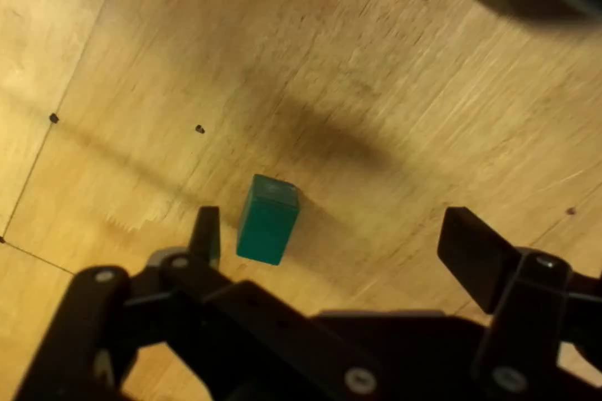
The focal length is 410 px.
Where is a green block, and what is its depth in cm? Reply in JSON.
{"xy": [270, 212], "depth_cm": 22.1}
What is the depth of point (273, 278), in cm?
28.1
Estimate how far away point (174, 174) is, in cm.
25.3
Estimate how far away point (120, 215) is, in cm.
26.6
